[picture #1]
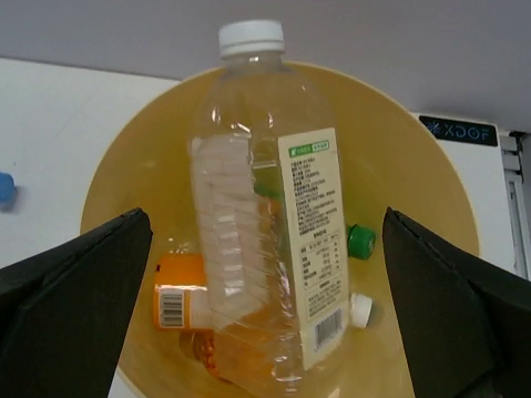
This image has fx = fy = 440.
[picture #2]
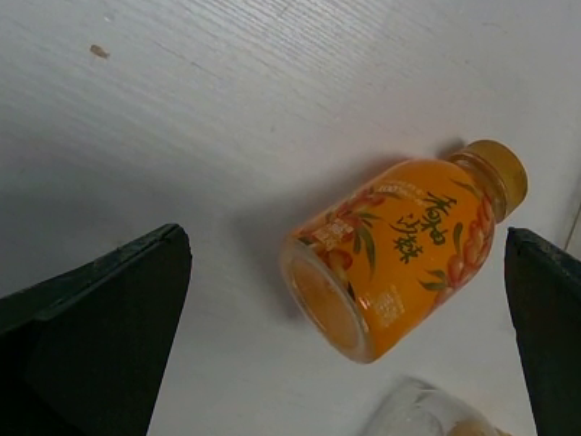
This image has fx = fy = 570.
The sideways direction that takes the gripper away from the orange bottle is left.
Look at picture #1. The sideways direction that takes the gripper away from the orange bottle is right.
